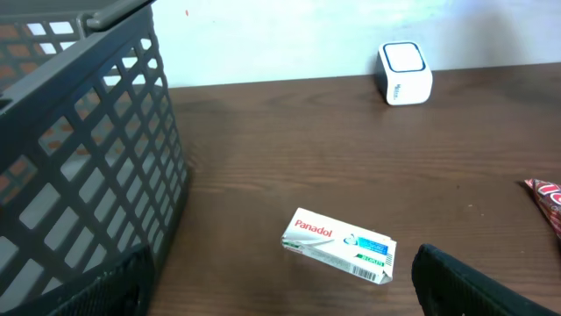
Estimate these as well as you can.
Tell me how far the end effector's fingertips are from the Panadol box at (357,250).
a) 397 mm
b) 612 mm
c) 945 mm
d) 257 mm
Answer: d
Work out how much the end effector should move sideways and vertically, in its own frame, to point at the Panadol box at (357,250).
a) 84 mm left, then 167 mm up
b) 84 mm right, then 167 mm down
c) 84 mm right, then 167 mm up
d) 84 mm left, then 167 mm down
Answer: b
